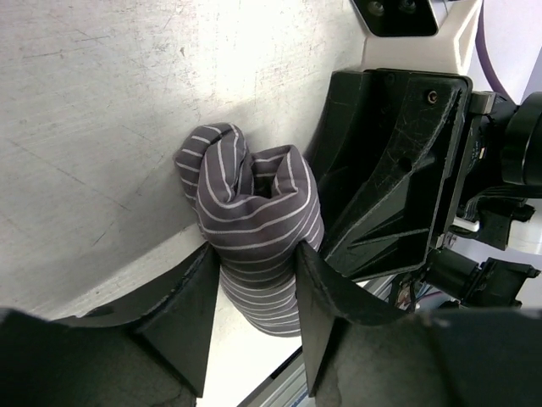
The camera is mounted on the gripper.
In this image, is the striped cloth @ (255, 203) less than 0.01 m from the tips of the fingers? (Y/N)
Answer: N
